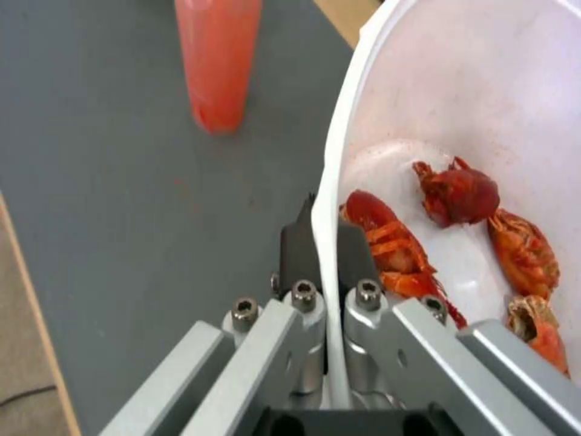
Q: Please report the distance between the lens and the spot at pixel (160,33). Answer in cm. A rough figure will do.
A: about 33 centimeters
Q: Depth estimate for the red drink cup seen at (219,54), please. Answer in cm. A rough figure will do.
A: about 24 centimeters
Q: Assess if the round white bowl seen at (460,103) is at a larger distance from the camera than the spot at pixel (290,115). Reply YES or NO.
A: NO
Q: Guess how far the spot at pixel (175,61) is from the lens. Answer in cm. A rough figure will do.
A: about 32 centimeters
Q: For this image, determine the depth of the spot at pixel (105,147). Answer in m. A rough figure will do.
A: about 0.27 meters
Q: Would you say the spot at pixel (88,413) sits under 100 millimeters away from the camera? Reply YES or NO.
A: NO
